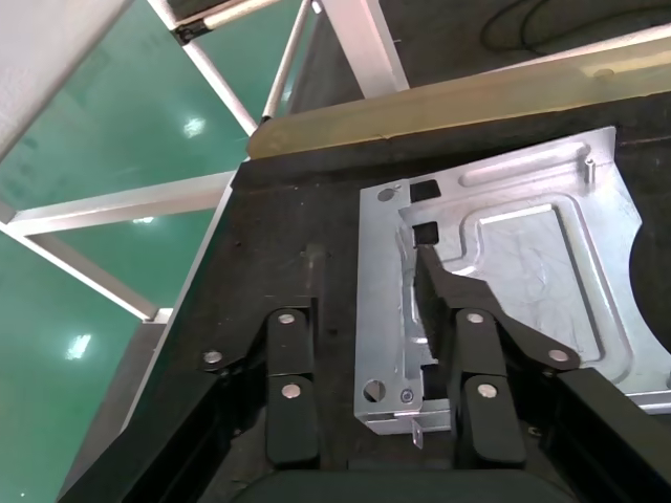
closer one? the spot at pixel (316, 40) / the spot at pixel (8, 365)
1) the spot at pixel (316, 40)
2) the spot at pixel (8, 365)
2)
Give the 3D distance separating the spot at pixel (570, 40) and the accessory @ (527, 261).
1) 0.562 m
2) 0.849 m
2)
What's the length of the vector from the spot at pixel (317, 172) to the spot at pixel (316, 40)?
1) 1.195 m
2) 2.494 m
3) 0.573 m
1)
